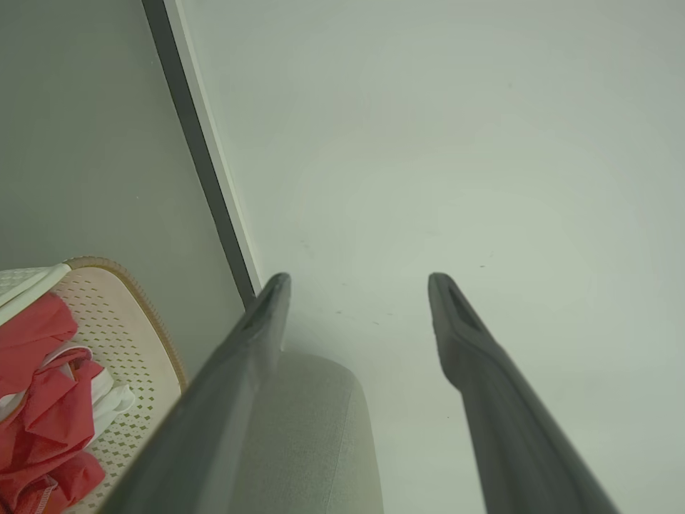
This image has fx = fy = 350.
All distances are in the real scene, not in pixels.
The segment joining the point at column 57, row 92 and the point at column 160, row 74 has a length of 0.210m.
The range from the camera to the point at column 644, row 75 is 0.478m.
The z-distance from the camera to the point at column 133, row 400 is 0.478m.
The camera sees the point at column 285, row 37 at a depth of 0.563m.
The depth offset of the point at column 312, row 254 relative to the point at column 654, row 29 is 0.303m.
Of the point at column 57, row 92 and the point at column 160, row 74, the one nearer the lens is the point at column 57, row 92.
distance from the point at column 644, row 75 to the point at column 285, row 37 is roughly 0.547m
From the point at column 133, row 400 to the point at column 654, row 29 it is 0.894m.
